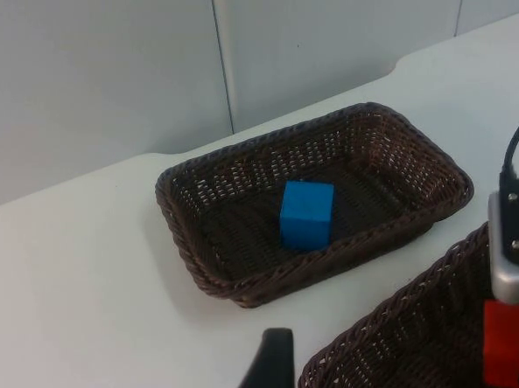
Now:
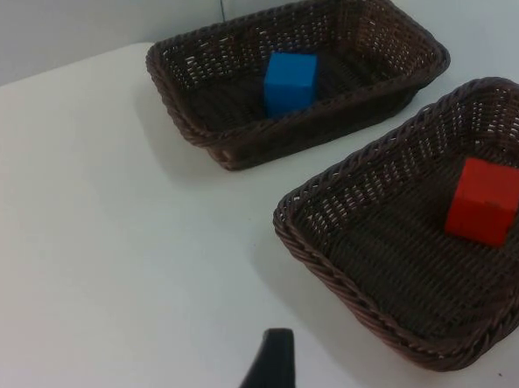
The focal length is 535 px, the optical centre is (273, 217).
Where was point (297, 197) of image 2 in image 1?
[322, 359]
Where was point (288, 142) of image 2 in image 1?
[307, 279]
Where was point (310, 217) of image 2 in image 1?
[336, 380]
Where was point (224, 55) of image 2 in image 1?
[235, 176]
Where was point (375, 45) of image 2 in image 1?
[390, 161]
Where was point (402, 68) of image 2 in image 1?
[420, 189]
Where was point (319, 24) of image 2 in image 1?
[332, 139]
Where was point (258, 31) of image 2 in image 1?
[270, 151]
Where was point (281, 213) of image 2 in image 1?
[306, 382]
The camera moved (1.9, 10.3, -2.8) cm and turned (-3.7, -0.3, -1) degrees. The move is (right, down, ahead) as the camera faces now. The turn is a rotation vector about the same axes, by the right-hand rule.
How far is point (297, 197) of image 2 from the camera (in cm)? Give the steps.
In image 1: (322, 359)
Lens distortion: small
With the camera's turn undone = (322, 359) rotated by (3.7, 0.3, 1) degrees = (322, 323)
Shift in y = 323 - 197 = 126 px
Pixels from centre = 323 - 217 = 106 px
Depth = (focal length * move down - pixels from centre * move ahead) / shift = (535 * 10.3 - 106 * (-2.8)) / 126 = (5510.5 - (-296.8)) / 126 = 5807.3 / 126 = 46.1 cm
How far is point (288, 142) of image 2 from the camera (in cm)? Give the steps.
In image 1: (307, 279)
Lens distortion: small
With the camera's turn undone = (307, 279) rotated by (3.7, 0.3, 1) degrees = (309, 245)
Shift in y = 245 - 142 = 103 px
Pixels from centre = 245 - 217 = 28 px
Depth = (focal length * move down - pixels from centre * move ahead) / shift = (535 * 10.3 - 28 * (-2.8)) / 103 = (5510.5 - (-78.4)) / 103 = 5588.9 / 103 = 54.3 cm
